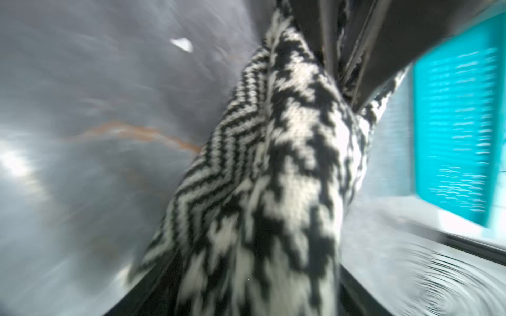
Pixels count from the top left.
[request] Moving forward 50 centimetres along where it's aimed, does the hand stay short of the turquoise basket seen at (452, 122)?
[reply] no
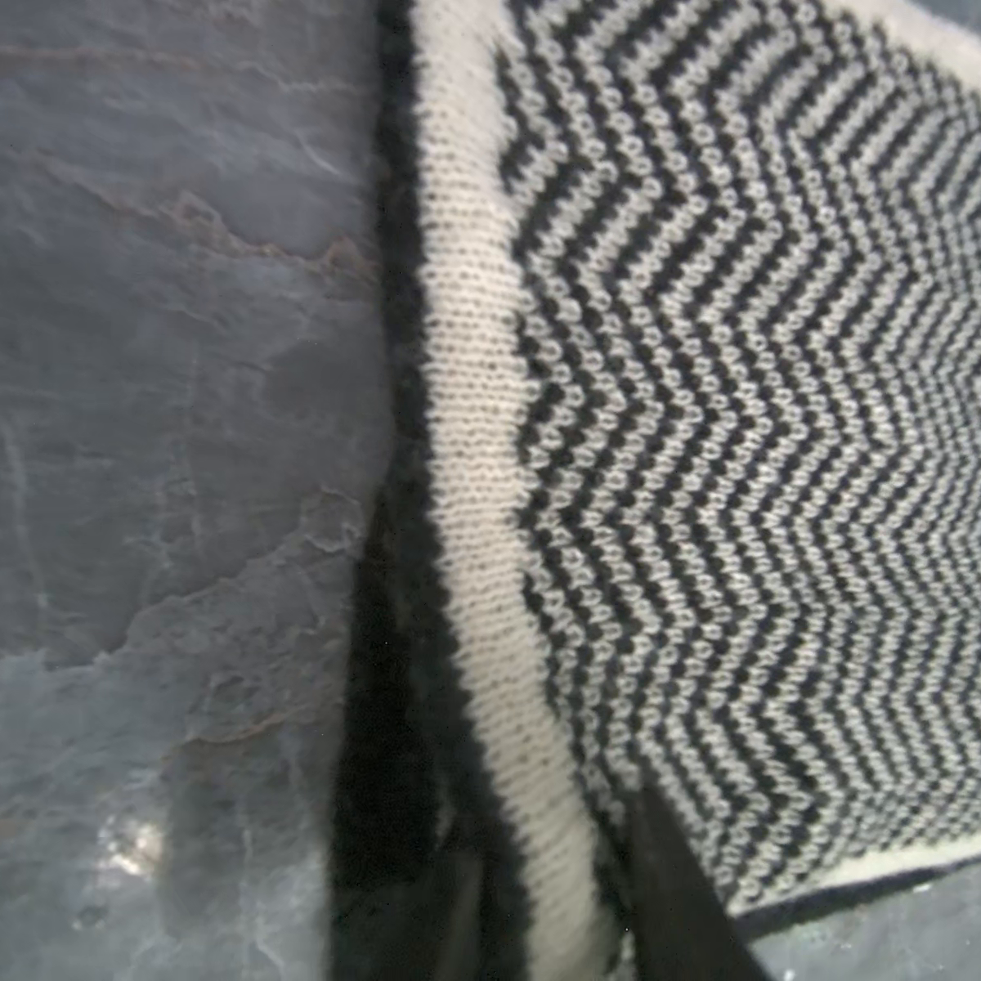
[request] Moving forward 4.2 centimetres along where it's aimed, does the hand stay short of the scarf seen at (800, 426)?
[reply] yes
